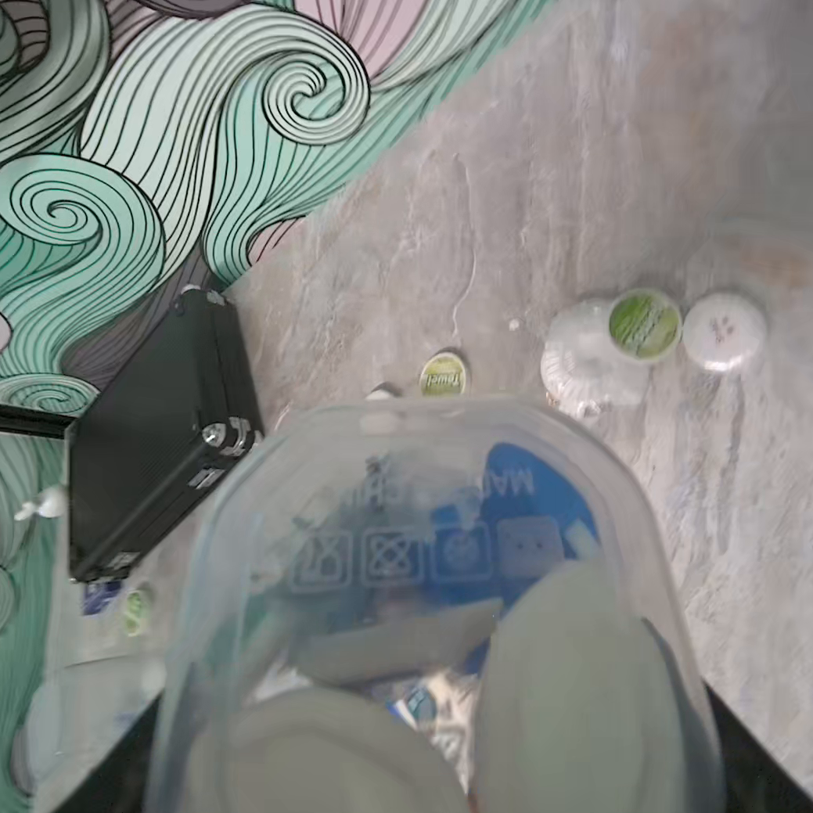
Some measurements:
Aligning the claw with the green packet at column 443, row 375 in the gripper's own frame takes 9mm right and 127mm down.
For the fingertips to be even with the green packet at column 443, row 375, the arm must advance 324mm.
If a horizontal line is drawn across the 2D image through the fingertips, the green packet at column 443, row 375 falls above it.
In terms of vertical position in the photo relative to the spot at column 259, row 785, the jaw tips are further up.
